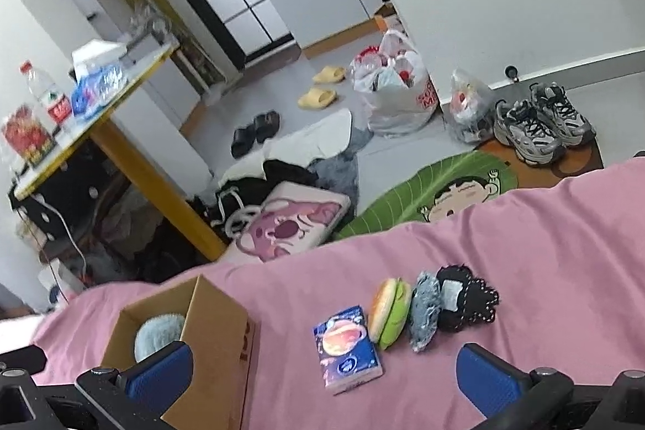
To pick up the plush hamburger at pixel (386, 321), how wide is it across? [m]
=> 0.029 m
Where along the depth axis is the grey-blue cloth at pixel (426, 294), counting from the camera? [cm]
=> 31.6 cm
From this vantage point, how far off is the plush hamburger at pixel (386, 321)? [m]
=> 0.324 m
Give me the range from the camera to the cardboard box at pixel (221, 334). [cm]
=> 38.5 cm
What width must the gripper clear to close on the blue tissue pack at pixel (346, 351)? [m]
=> 0.047 m
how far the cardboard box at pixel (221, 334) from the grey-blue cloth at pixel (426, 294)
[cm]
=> 19.8 cm
